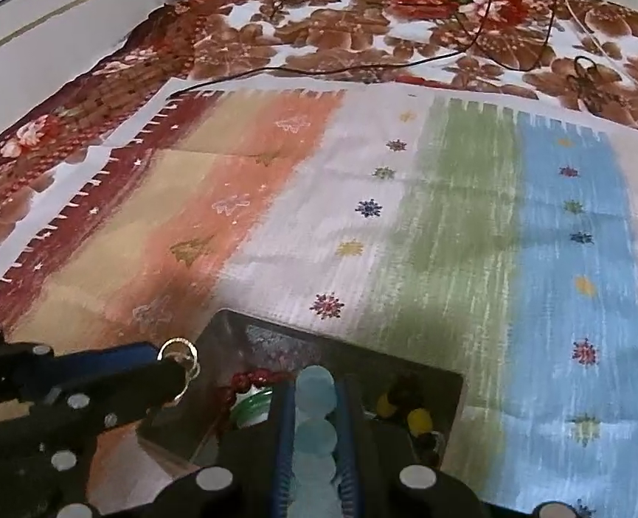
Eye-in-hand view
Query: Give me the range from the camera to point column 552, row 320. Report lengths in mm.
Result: 291 mm
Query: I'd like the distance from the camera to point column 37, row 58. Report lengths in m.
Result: 0.73 m
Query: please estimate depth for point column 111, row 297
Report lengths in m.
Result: 0.36 m
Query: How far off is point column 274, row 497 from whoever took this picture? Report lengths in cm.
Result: 7 cm
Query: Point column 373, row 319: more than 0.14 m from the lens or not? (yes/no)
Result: yes
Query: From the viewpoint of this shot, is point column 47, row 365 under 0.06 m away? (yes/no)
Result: no
